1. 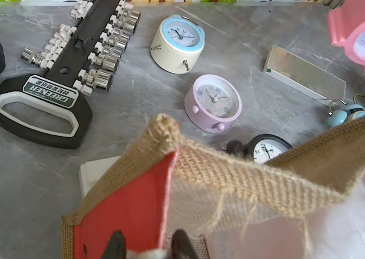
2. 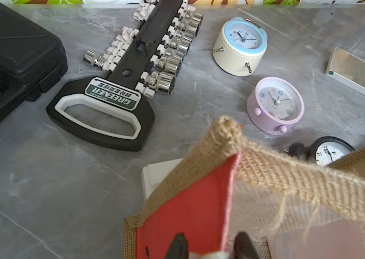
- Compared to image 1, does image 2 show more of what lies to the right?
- no
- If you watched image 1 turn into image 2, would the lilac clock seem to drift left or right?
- right
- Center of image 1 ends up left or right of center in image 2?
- right
